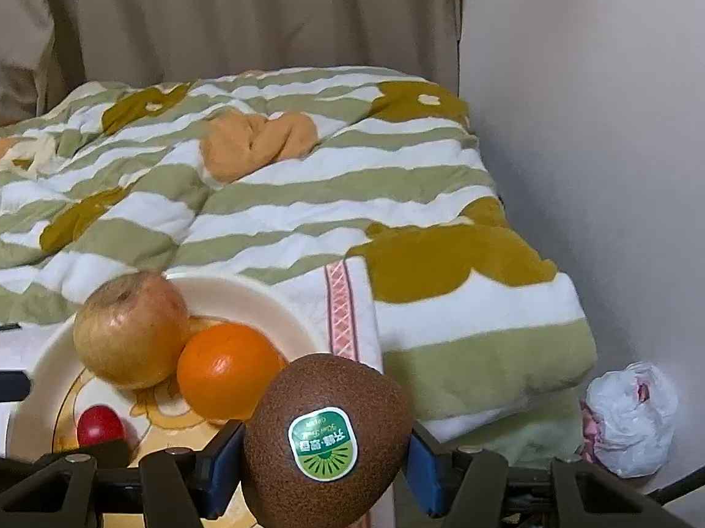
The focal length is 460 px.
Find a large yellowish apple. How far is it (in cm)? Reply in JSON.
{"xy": [131, 329], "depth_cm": 23.2}
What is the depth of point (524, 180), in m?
0.860
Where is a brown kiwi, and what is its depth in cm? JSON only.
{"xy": [305, 492], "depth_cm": 11.4}
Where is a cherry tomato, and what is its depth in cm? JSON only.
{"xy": [98, 426], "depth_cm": 23.0}
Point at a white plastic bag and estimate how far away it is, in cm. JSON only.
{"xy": [631, 404], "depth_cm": 50.9}
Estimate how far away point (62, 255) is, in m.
0.594
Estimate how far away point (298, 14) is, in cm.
107.4
